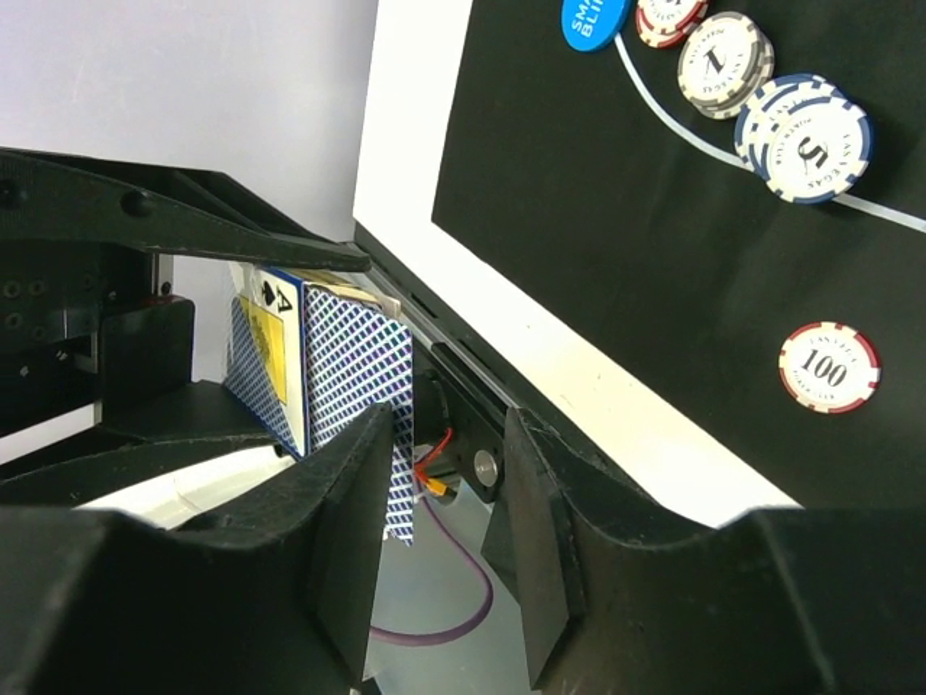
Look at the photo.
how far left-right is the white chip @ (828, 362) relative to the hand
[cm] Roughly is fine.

right: 16

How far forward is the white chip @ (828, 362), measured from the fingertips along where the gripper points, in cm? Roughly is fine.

7

